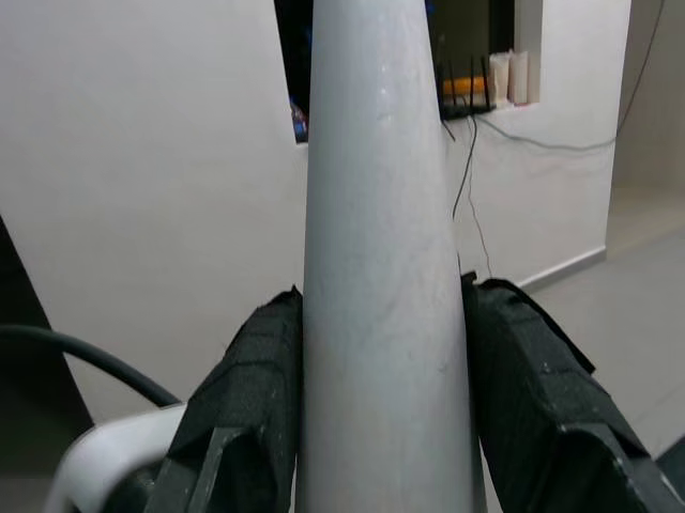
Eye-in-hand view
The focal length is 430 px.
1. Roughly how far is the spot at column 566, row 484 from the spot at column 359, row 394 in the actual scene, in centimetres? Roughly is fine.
Just about 3 centimetres.
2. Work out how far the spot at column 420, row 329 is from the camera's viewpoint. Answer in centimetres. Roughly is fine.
Around 8 centimetres.
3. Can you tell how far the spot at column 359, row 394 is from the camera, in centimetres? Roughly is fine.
Roughly 8 centimetres from the viewpoint.
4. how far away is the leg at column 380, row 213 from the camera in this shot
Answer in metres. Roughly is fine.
Depth: 0.08 metres.
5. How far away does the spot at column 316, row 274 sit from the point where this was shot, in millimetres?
Close to 89 millimetres.
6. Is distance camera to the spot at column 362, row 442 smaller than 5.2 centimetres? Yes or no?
no
